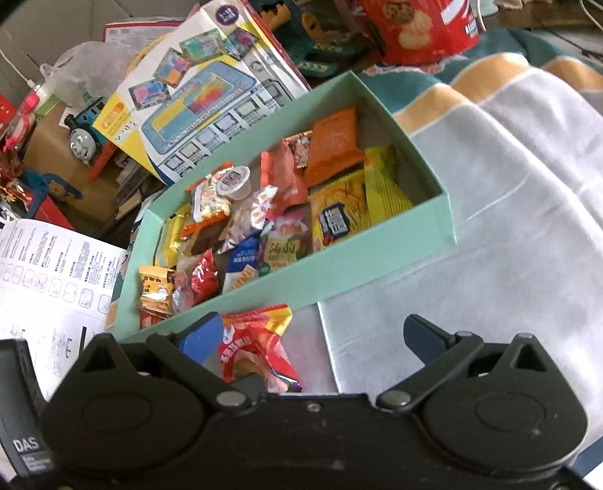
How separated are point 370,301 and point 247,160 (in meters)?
0.27

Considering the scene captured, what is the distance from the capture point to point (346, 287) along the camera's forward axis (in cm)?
20.5

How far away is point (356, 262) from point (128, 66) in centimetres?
72.2

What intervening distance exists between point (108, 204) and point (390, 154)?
2.644 feet

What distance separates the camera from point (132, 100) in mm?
308

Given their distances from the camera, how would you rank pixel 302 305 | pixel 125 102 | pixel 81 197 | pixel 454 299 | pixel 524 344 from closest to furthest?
1. pixel 524 344
2. pixel 454 299
3. pixel 302 305
4. pixel 125 102
5. pixel 81 197

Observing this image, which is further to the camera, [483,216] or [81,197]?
[81,197]

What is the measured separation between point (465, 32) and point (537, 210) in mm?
286

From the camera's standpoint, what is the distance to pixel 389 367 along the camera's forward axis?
0.17m

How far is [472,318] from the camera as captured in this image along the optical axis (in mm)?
154

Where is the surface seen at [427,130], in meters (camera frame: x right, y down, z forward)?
(0.116, -0.118, 0.249)

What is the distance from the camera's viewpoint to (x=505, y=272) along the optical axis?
154 mm

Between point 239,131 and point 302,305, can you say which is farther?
point 239,131

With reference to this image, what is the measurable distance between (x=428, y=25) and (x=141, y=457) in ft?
1.40

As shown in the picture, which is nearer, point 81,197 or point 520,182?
point 520,182

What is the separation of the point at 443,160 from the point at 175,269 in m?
0.34

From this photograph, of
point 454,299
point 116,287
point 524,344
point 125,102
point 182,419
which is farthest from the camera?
point 116,287

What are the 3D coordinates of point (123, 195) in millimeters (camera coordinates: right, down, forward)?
(-503, -141, 612)

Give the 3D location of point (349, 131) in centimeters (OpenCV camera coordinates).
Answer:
(3.8, -12.0, 27.1)

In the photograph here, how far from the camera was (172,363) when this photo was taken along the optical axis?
0.07 metres

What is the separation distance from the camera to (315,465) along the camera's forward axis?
0.123 ft

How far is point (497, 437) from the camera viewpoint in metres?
0.04

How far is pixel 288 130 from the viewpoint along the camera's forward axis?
13.27 inches
